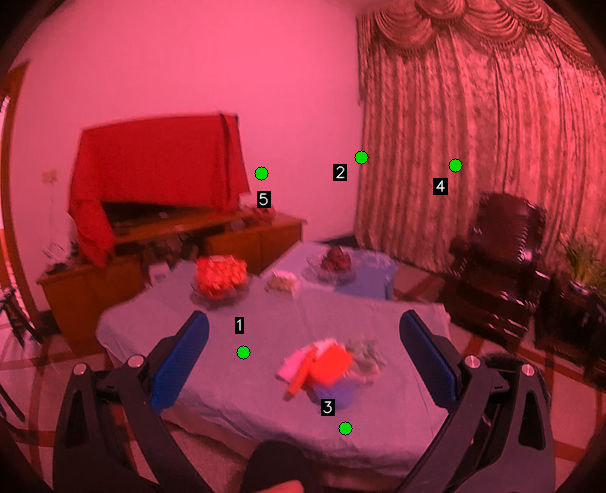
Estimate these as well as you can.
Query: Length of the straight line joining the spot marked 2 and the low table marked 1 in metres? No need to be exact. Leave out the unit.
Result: 2.8
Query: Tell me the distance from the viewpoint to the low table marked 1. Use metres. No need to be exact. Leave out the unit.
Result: 0.6
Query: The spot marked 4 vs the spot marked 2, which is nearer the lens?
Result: spot marked 4
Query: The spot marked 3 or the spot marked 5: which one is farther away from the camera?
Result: spot marked 5
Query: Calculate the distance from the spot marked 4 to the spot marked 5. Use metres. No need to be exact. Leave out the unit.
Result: 2.0
